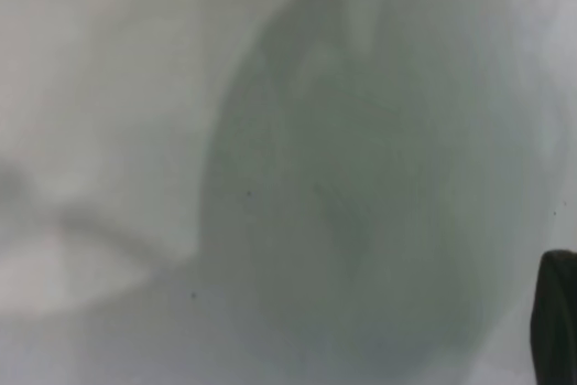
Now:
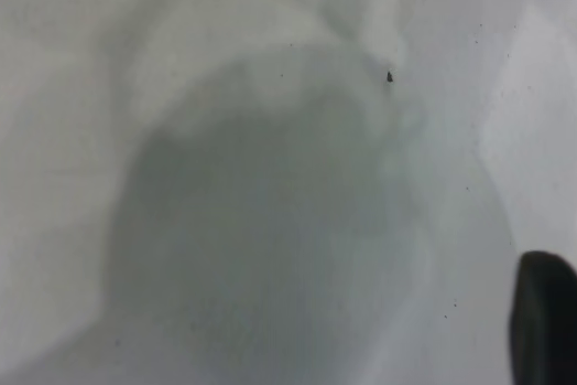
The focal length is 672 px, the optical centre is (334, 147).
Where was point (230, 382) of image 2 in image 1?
[348, 251]
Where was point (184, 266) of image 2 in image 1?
[311, 135]
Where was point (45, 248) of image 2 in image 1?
[189, 99]
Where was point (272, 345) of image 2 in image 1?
[387, 223]
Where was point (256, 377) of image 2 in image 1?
[371, 251]
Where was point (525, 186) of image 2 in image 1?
out of view
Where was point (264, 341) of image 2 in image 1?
[381, 218]
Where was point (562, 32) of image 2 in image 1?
out of view
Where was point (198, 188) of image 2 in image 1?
[328, 60]
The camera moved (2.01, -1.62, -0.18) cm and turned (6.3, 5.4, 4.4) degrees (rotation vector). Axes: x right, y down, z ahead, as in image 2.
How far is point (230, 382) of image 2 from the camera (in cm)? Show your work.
Match in image 1: (348, 251)
Lens distortion: small
Without the rotation = (348, 251) rotated by (-6.3, -5.4, -4.4) degrees = (295, 330)
Parallax in x = 295 - 230 = 65 px
Pixels from centre = 295 - 334 = -39 px
Depth = (focal length * move right - pixels from centre * move ahead) / parallax = (672 * 2.01 - (-39) * (-0.18)) / 65 = (1350.72 - 7.02) / 65 = 1343.7 / 65 = 20.7 cm
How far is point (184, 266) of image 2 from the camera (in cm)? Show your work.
Match in image 1: (311, 135)
Lens distortion: small
Without the rotation = (311, 135) rotated by (-6.3, -5.4, -4.4) degrees = (249, 214)
Parallax in x = 249 - 184 = 65 px
Pixels from centre = 249 - 334 = -85 px
Depth = (focal length * move right - pixels from centre * move ahead) / parallax = (672 * 2.01 - (-85) * (-0.18)) / 65 = (1350.72 - 15.3) / 65 = 1335.42 / 65 = 20.5 cm
